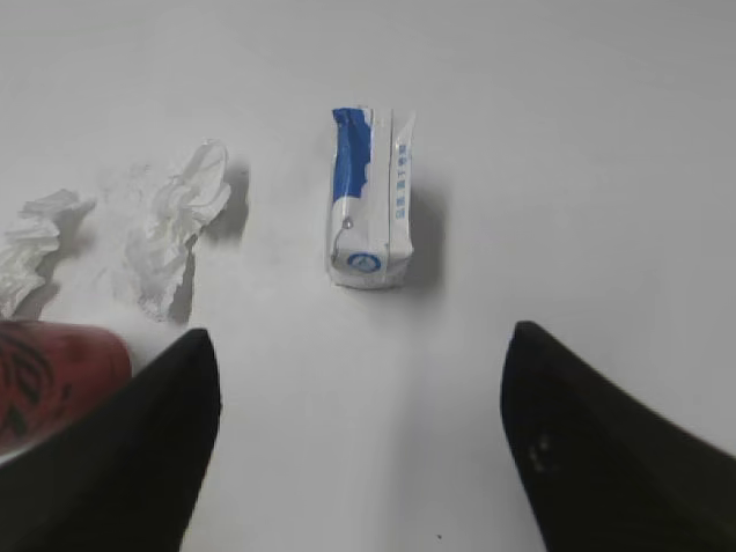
### Is the small white-and-blue milk carton set back farther from the camera than the spot at pixel (606, 331)? True or false? Don't guess: give "skip" if it isn't shown.
false

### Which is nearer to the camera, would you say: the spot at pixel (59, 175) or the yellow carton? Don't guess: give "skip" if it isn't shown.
skip

### Measure how far the spot at pixel (609, 328) and the spot at pixel (171, 306) are from each other.
approx. 9.6in

